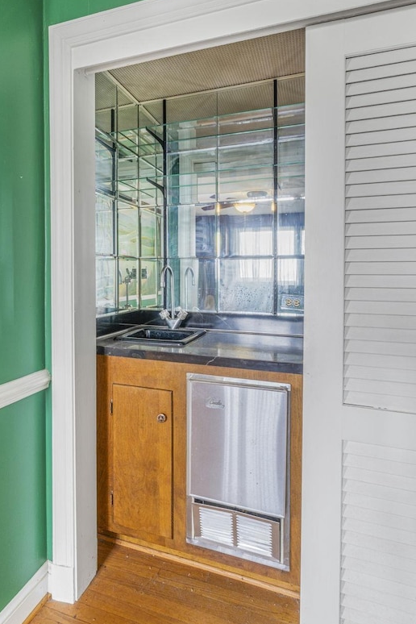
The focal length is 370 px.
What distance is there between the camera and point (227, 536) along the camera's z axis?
157cm

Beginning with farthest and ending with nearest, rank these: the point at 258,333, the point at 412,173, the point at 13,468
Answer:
the point at 258,333 > the point at 13,468 > the point at 412,173

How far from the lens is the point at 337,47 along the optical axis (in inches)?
43.1

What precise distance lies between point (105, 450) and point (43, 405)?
0.41m

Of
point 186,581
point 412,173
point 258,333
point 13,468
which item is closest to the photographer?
point 412,173

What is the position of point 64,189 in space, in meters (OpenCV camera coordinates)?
(-0.55, -0.47, 1.38)

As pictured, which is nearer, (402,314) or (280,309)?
(402,314)

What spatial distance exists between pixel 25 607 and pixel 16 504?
40 cm

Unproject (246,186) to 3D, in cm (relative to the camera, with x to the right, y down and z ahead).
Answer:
(23, -78, 228)

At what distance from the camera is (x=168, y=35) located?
1.22 metres

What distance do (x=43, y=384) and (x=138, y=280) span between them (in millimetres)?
1136

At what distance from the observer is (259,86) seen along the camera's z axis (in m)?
2.23

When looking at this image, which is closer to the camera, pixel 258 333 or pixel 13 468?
pixel 13 468

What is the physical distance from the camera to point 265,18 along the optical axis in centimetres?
111

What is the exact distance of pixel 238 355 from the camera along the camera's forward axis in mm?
1539

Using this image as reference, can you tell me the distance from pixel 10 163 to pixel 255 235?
1.41 metres

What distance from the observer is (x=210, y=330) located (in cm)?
230

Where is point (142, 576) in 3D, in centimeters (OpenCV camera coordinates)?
(-29, 115, 164)

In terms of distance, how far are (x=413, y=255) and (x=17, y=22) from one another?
1.54 metres

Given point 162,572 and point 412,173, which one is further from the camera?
point 162,572

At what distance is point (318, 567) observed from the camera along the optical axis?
1.21m

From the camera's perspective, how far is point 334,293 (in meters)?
1.15

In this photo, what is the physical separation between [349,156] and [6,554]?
1.76 meters
